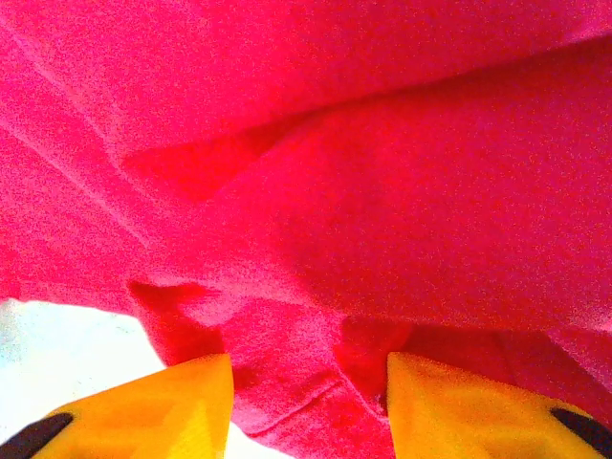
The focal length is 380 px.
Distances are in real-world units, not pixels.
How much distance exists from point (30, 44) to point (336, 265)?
106 millimetres

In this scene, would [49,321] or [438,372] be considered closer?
[438,372]

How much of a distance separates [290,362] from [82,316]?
188mm

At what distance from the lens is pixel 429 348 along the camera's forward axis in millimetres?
109

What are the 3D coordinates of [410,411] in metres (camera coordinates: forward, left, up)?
(0.071, -0.021, -0.034)

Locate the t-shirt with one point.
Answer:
[335,172]

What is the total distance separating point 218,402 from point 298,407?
51 mm

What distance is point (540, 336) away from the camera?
0.098m

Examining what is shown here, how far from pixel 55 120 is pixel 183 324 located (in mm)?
109

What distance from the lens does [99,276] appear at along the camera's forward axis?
0.691ft

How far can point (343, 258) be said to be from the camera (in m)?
0.075

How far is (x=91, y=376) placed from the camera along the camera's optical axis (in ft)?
0.853

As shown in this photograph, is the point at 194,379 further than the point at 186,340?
No

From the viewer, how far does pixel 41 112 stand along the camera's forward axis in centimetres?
15.2

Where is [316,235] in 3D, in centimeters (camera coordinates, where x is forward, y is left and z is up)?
(7.7, -0.3, -0.1)

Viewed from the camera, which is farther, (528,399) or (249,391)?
(249,391)

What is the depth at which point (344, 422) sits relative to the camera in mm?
125

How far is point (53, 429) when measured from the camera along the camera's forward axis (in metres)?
0.060
